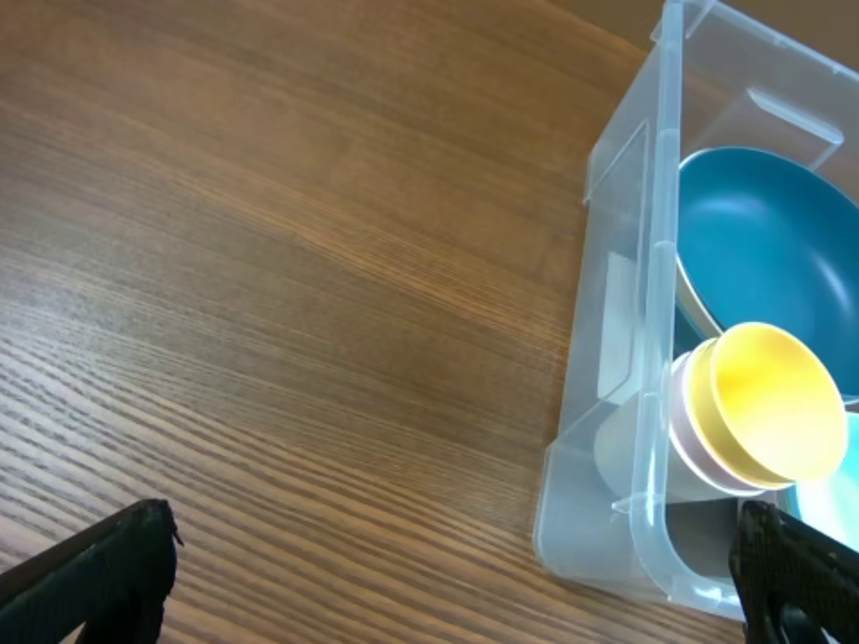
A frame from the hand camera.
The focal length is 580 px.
> Is the container seen at 732,88 to the gripper's left or to its right?
right
> How far forward along the gripper's pointing direction does the container seen at 732,88 sit relative to the gripper's fingertips? Roughly is fine.
39 centimetres
